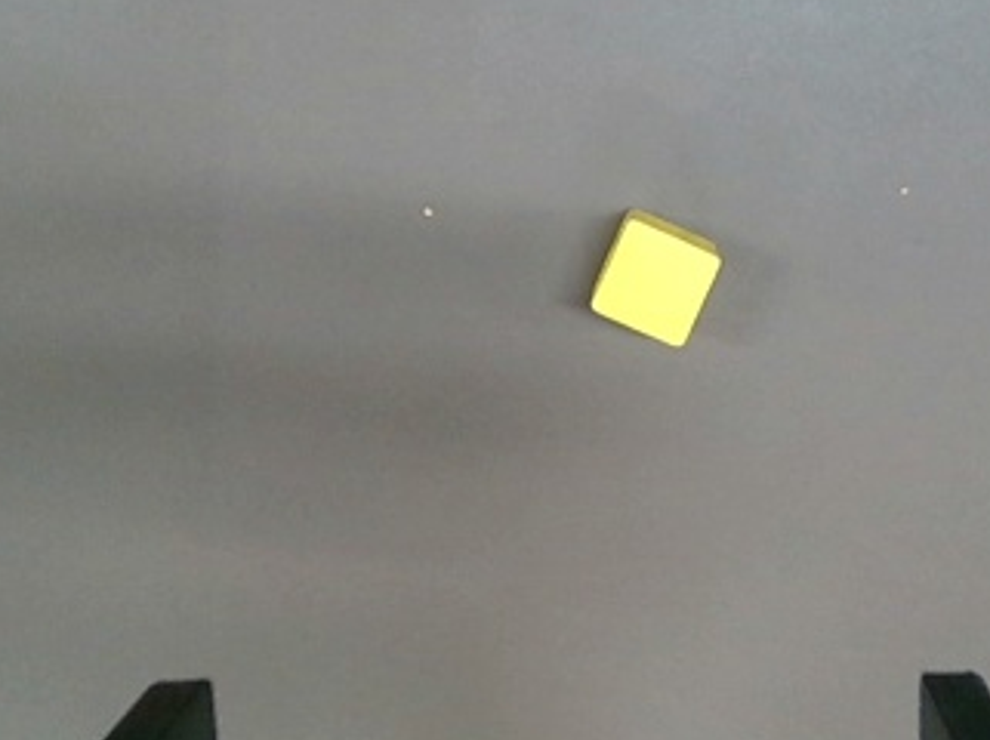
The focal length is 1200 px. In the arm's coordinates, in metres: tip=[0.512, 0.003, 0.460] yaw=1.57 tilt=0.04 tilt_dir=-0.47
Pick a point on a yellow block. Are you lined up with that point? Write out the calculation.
Yellow block: pixel (658, 272)
Spot straight below the gripper: (634, 256)
Gap right in the image: about 0.011 m
Gap up in the image: about -0.008 m
Image right, in the arm's axes = (cos(yaw), sin(yaw)) = (cos(1.57), sin(1.57)) = (0.001, 1.000)
Image up, in the arm's axes = (-sin(yaw), cos(yaw)) = (-1.000, 0.001)
Move = gap right * image right + gap up * image up = 0.011 * (0.001, 1.000) + (-0.008) * (-1.000, 0.001) = (0.008, 0.011) m
New position = tip + move = (0.512, 0.003) + (0.008, 0.011) = (0.520, 0.014) m
Distance to move = sqrt(0.008^2 + 0.011^2) = 0.014 m
Lined up (within 0.02 m)? 0.014 < 0.02, so yes
